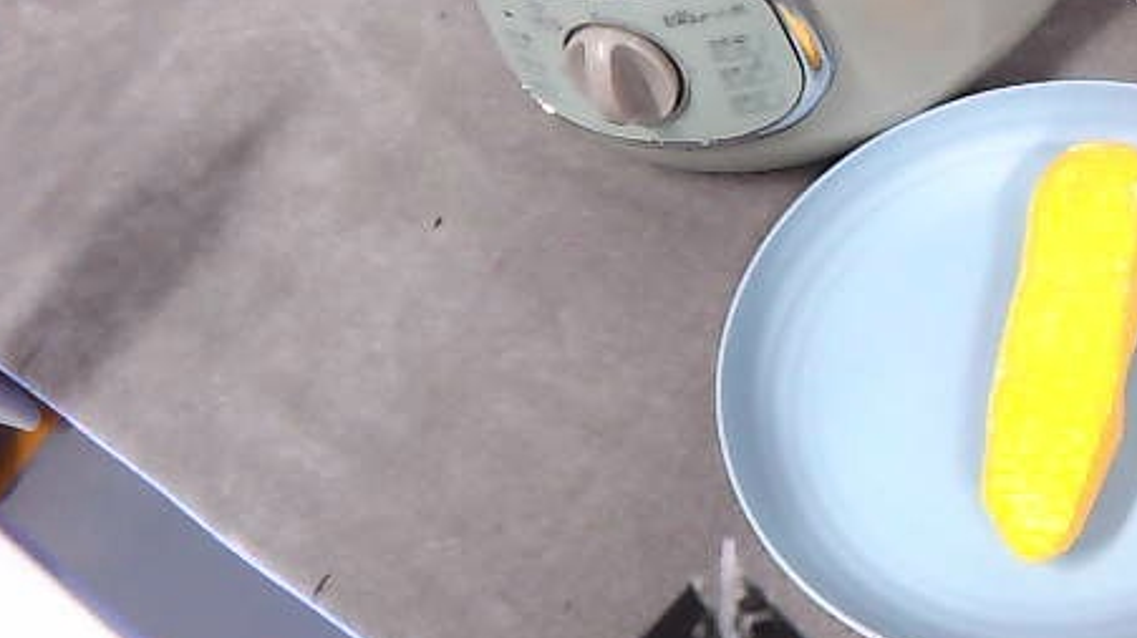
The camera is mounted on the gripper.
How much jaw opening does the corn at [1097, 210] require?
3.5 cm
